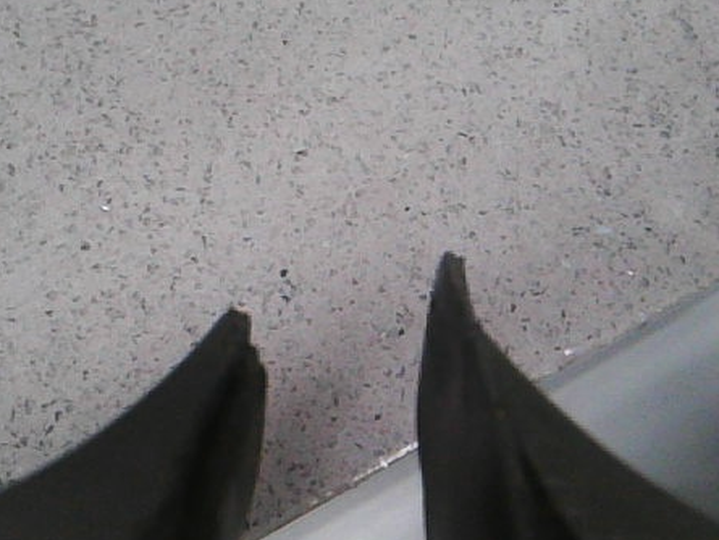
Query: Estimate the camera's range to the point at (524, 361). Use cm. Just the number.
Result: 23.9
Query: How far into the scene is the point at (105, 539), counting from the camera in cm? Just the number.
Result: 6.7
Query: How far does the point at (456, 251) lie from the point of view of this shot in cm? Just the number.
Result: 24.8
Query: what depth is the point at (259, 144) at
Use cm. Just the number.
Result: 25.6
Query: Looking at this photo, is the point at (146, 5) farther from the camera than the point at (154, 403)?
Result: yes
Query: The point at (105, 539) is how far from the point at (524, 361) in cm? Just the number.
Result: 18.6
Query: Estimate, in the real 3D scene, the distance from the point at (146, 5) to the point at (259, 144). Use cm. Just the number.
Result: 6.7
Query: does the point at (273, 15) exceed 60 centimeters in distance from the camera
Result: no
